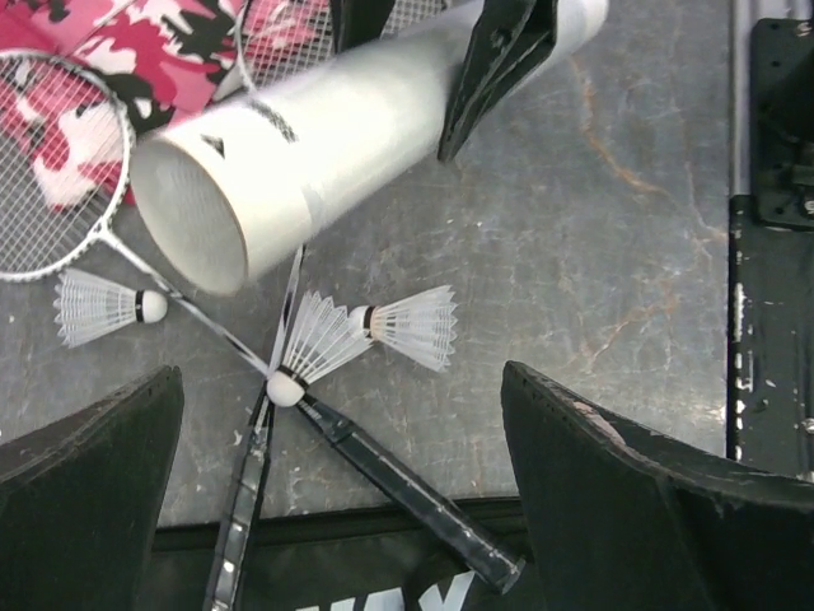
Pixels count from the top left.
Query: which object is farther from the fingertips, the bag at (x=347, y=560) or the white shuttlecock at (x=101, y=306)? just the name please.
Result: the white shuttlecock
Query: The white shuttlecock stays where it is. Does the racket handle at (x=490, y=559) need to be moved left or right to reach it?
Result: left
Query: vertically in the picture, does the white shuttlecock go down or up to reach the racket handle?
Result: down
